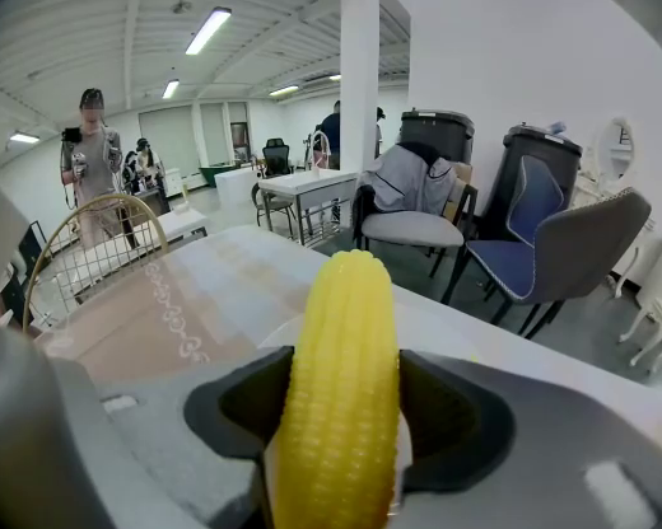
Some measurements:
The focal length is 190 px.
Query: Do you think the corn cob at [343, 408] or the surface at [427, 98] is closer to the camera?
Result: the corn cob at [343, 408]
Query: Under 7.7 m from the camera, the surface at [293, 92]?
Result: yes
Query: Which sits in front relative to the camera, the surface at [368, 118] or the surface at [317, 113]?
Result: the surface at [368, 118]
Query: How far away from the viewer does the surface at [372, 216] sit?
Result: 0.848 m
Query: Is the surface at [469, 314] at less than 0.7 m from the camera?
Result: no
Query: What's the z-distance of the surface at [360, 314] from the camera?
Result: 0.091 m
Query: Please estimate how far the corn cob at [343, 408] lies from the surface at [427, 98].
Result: 2.430 m
